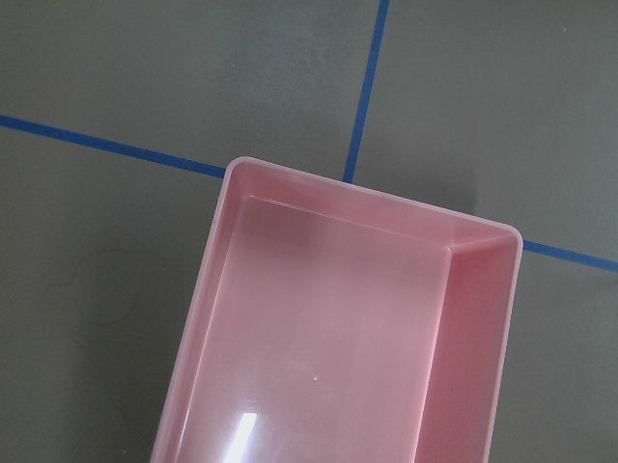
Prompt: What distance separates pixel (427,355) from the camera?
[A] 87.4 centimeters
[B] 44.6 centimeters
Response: [B]

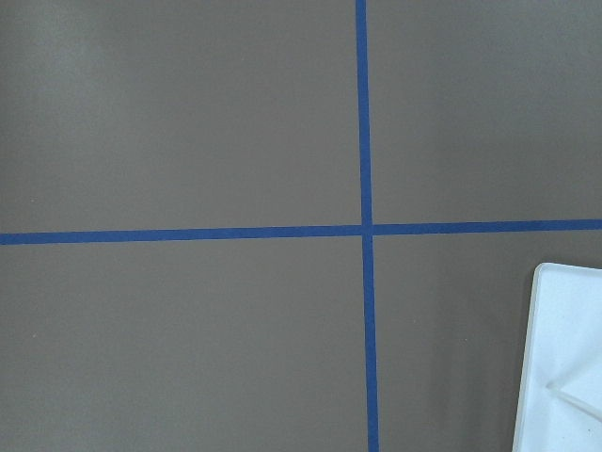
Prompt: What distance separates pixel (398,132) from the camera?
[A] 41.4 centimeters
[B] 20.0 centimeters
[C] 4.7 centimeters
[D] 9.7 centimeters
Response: [A]

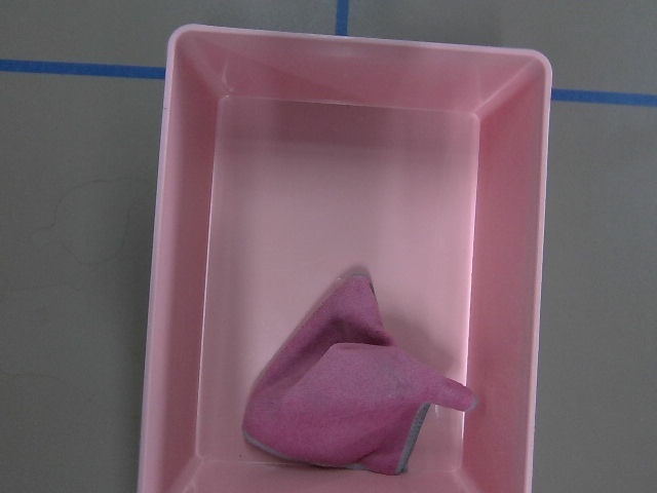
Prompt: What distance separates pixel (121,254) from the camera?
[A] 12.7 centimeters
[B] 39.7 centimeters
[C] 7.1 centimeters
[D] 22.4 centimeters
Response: [B]

